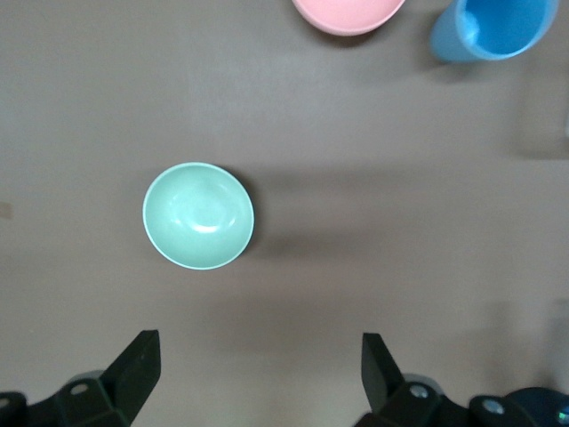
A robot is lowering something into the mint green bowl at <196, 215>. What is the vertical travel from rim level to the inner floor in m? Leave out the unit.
0.04
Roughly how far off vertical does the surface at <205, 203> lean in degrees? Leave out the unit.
85
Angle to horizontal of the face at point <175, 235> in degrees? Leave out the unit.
49
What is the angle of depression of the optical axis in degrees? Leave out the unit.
75
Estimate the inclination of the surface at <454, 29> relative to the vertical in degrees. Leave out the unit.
4
